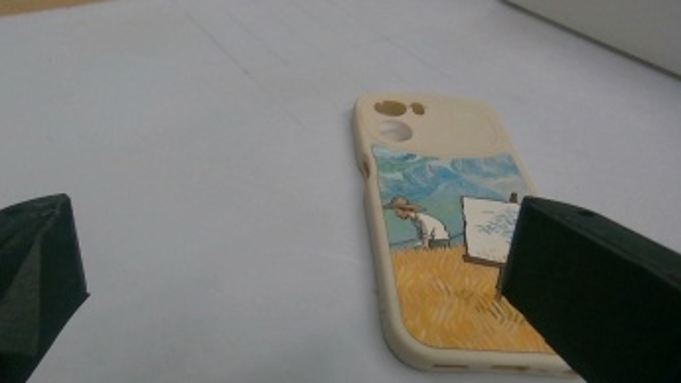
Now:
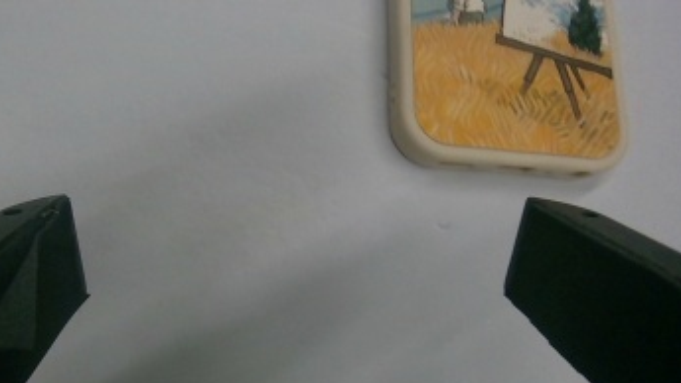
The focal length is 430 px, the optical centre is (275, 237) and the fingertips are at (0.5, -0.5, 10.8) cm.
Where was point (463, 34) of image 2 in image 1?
[434, 256]
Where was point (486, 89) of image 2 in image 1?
[464, 298]
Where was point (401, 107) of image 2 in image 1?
[390, 316]
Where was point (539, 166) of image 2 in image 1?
[532, 365]
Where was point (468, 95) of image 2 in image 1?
[448, 304]
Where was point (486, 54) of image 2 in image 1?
[458, 270]
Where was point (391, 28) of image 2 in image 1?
[375, 254]
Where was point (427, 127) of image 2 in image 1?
[415, 332]
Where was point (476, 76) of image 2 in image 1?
[452, 288]
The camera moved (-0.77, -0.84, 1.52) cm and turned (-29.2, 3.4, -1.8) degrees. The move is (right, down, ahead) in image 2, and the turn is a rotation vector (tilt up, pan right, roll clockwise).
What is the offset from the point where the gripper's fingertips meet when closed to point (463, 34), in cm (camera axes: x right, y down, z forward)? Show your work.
Match in image 1: (434, 256)
Lens distortion: small
Without the rotation = (434, 256) rotated by (29.2, -3.4, 1.8) degrees = (424, 29)
Shift in x = 424 - 463 = -39 px
Pixels from centre = 424 - 275 = 149 px
Depth = (focal length * move right - pixels from centre * move ahead) / shift = (430 * (-0.77) - 149 * 1.52) / (-39) = (-331.1 - 226.48) / (-39) = -557.58 / (-39) = 14.3 cm
Right of the camera = (x - centre x) * depth / focal length = (463 - 275) * 14.3 / 430 = 6.3 cm
Down from the camera = (y - centre y) * depth / focal length = (34 - 237) * 14.3 / 430 = -6.8 cm
Offset = (right, down, depth) - fingertips = (6.3, -6.8, 14.3) - (0.5, -0.5, 10.8) = (5.8, -6.3, 3.5) cm
Would the fingertips close on that exact spot? no
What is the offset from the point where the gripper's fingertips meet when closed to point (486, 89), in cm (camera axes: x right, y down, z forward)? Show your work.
Match in image 1: (464, 298)
Lens distortion: small
Without the rotation = (464, 298) rotated by (29.2, -3.4, 1.8) degrees = (445, 78)
Shift in x = 445 - 486 = -41 px
Pixels from centre = 445 - 275 = 170 px
Depth = (focal length * move right - pixels from centre * move ahead) / shift = (430 * (-0.77) - 170 * 1.52) / (-41) = (-331.1 - 258.4) / (-41) = -589.5 / (-41) = 14.4 cm
Right of the camera = (x - centre x) * depth / focal length = (486 - 275) * 14.4 / 430 = 7.1 cm
Down from the camera = (y - centre y) * depth / focal length = (89 - 237) * 14.4 / 430 = -5.0 cm
Offset = (right, down, depth) - fingertips = (7.1, -5.0, 14.4) - (0.5, -0.5, 10.8) = (6.6, -4.5, 3.6) cm
Would the fingertips close on that exact spot? no
